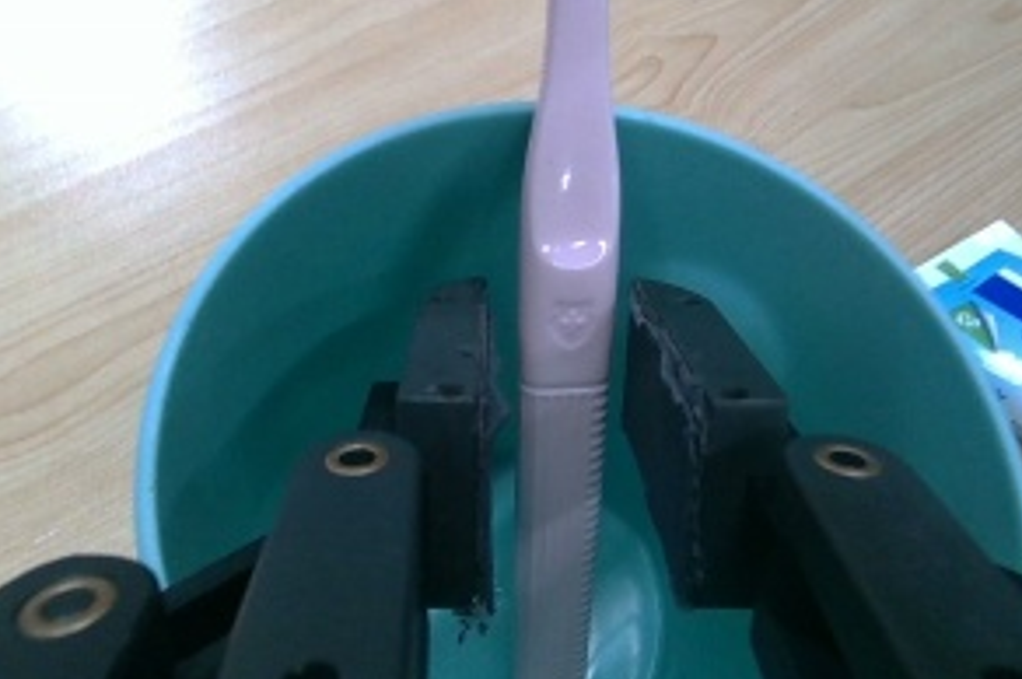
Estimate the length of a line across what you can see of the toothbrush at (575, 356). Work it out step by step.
Real span ≈ 1.0 cm
Edges: (521, 356), (609, 357)
Span in the image = √((609 − 521)² + (357 − 356)²) = 88 px
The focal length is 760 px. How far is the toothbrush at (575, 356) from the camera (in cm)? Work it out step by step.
Distance from the camera = focal length × real span / span in the image = 760 × 1.0 / 88 = 8.6 cm
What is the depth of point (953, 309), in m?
0.202
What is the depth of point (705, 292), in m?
0.108
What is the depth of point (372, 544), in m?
0.062
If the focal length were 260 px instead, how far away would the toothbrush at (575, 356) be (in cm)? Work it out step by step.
Distance from the camera = focal length × real span / span in the image = 260 × 1.0 / 88 = 3.0 cm
